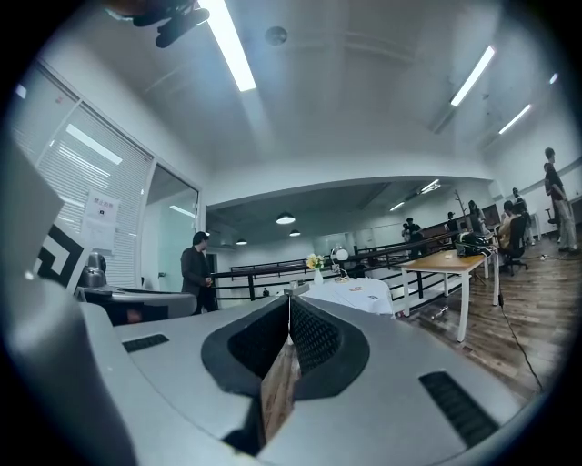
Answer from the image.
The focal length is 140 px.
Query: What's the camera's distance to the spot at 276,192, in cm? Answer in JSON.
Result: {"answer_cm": 212}
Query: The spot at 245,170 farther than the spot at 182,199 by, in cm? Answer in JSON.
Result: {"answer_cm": 47}
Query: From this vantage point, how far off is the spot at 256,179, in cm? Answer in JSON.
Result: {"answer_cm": 217}
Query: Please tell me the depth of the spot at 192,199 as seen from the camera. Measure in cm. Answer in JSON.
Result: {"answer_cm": 193}
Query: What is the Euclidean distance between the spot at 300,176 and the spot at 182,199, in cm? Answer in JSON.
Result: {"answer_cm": 189}
